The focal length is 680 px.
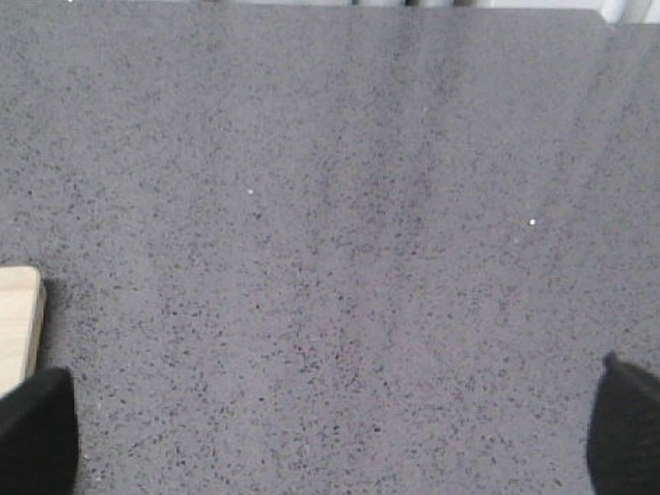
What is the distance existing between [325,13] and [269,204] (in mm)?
255

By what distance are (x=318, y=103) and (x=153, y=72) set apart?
0.431ft

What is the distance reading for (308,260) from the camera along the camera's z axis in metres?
0.42

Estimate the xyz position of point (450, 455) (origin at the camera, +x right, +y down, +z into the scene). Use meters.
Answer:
(0.059, 0.102, 0.340)

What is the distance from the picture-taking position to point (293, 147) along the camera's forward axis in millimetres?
488

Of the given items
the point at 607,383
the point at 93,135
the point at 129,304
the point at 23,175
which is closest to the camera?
the point at 607,383

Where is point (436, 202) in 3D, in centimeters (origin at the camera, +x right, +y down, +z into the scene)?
(7.2, -3.0, 46.1)

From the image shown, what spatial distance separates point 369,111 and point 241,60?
4.58 inches

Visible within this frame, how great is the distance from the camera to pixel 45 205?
430 millimetres

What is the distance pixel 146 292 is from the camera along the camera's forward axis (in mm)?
391

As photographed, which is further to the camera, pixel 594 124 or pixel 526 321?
pixel 594 124

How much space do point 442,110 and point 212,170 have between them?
0.622 feet

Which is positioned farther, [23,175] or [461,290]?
[23,175]

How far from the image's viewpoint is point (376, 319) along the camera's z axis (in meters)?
0.39

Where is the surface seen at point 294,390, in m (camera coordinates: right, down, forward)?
(-0.018, 0.074, 0.357)

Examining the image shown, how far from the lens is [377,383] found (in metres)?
0.36

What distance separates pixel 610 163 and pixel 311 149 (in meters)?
0.22

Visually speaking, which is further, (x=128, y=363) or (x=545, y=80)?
(x=545, y=80)

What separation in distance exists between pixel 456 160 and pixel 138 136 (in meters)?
0.23

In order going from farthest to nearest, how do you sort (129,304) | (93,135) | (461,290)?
(93,135) → (461,290) → (129,304)

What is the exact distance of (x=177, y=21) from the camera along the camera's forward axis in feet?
1.93

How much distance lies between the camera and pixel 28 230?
1.364 ft

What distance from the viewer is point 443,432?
0.35 m
